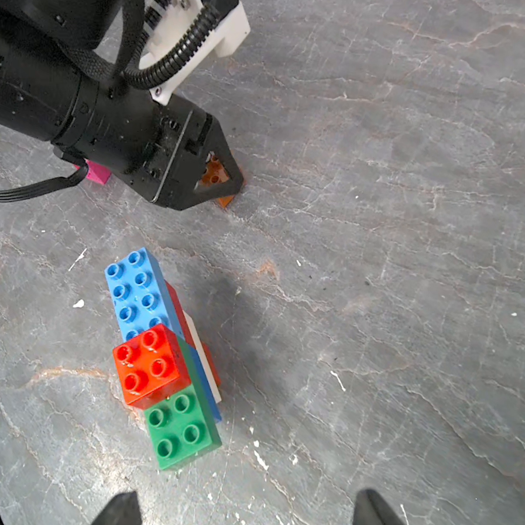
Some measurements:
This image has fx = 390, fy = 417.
The red two-by-two brick at (151,366) wider than 1 centimeter?
Yes
is the green brick at (179,420) narrow enough for a gripper opening of 8 centimeters?
Yes
To be horizontally centred in the wrist-camera photo, does the red two-by-two brick at (151,366) need to move right or left?
Right
Along the camera's axes, how far is it from the red two-by-two brick at (151,366) to the green brick at (179,420) in each of left/right, up/down and forward/back?
Right 1.3 centimeters / down 2.9 centimeters / forward 0.9 centimeters
Where is the blue brick at (136,281) vertically in the frame compared to the red two-by-two brick at (151,366), up or down?
Up
